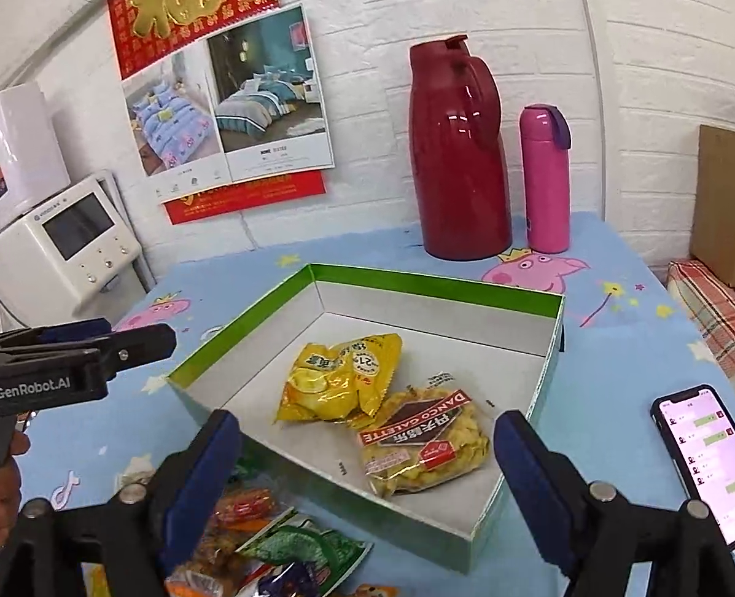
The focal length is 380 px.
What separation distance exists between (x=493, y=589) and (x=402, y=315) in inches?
10.89

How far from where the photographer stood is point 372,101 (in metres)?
0.545

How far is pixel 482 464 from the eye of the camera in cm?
23.5

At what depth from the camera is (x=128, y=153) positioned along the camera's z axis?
0.649 metres

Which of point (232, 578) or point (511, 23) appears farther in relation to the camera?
point (511, 23)

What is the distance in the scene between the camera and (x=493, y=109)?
382 millimetres

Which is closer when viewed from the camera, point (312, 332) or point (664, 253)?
point (312, 332)

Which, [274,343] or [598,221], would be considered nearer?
[274,343]

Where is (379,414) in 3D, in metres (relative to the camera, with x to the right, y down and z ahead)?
(0.009, 0.086, 0.272)

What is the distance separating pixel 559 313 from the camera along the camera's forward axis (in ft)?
0.844

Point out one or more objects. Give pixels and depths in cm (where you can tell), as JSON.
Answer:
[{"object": "yellow packet", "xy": [338, 381], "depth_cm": 29.1}, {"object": "lit phone", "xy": [713, 464]}]

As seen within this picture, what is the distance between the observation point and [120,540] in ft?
0.169

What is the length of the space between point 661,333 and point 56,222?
974 mm

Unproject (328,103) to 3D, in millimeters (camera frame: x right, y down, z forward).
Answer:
(-63, -318, 556)

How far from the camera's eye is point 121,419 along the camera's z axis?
36.1cm

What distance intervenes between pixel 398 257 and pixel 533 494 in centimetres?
49.7

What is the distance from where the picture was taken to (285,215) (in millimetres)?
680

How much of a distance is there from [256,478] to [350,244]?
44.5 centimetres
